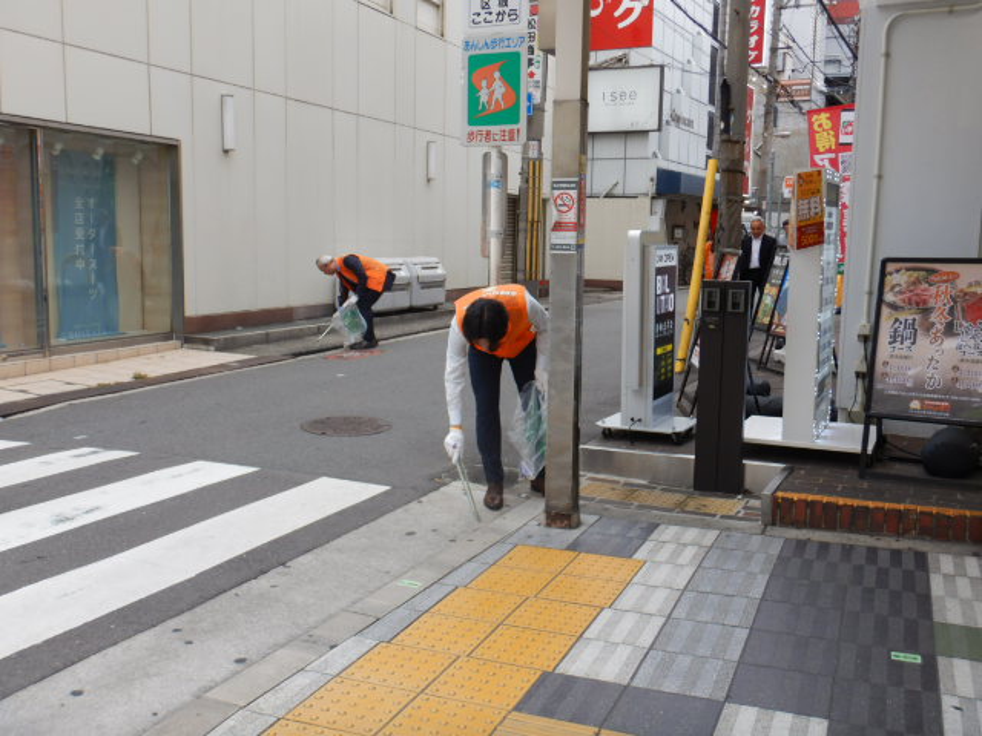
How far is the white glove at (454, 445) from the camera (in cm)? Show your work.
Edge pixels: (456, 427), (454, 464)
Real size ~ 18.4 cm
Apparent size = sqrt((456 - 454)**2 + (464 - 427)**2) = 37 px
Focal length ~ 960 px
Depth = focal length * real size / apparent size = 960 * 18.4 / 37 = 477.4 cm
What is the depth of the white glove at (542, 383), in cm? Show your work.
Edge pixels: (543, 368), (543, 397)
Real size ~ 15.4 cm
Apparent size = 397 - 368 = 29 px
Depth = focal length * real size / apparent size = 960 * 15.4 / 29 = 509.8 cm
